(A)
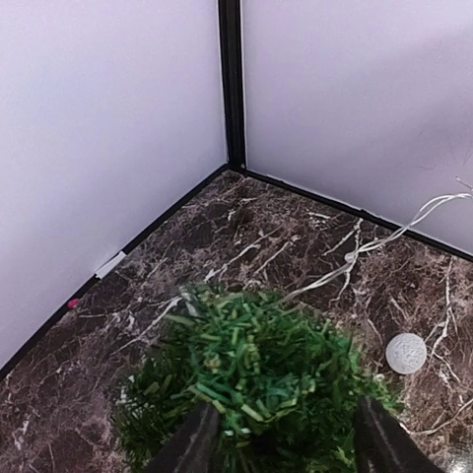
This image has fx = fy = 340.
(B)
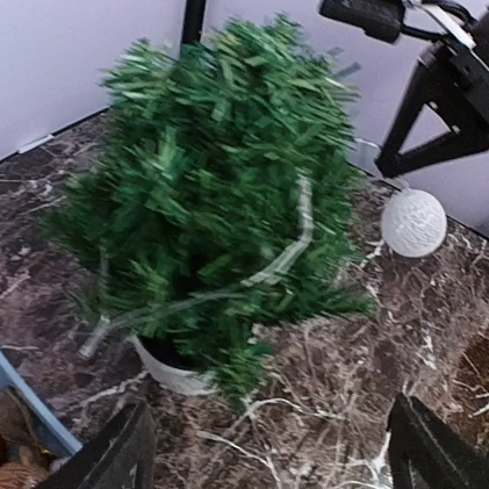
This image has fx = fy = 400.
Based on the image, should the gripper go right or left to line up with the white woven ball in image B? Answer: right
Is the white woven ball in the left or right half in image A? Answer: right
